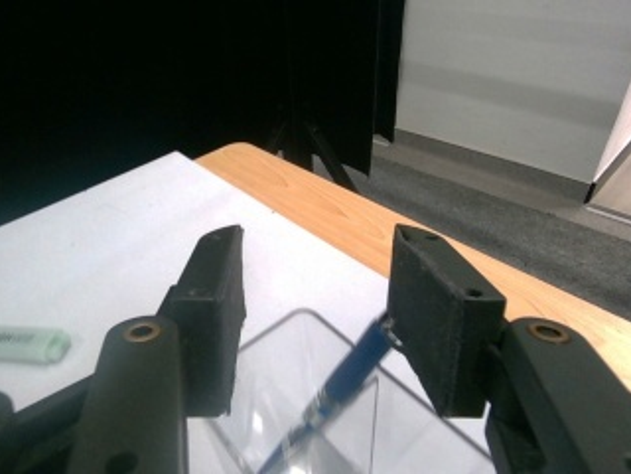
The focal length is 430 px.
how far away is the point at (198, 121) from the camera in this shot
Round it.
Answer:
approx. 45 inches
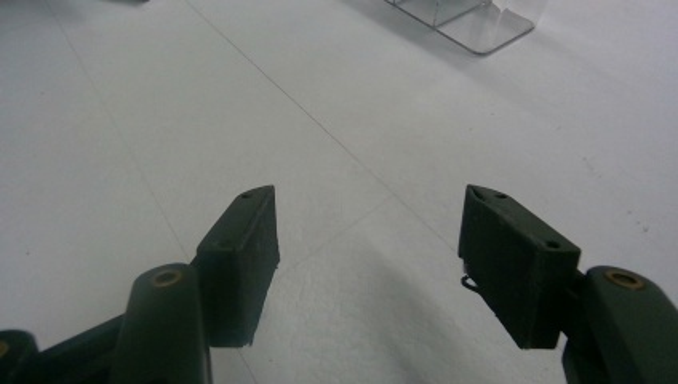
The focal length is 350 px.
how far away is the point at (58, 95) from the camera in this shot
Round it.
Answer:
approx. 9 inches
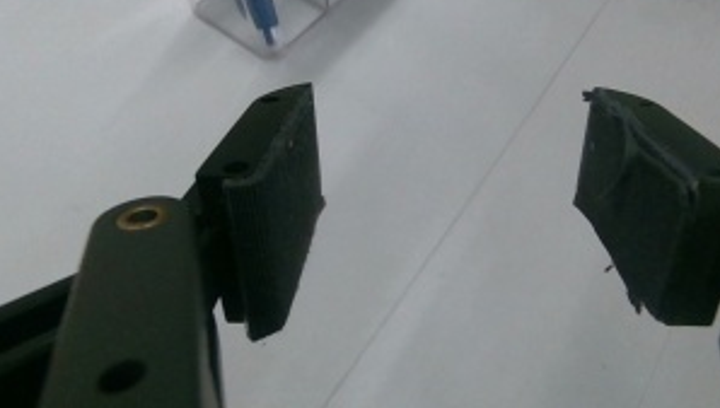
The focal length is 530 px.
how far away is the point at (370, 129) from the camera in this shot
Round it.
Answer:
approx. 9 inches
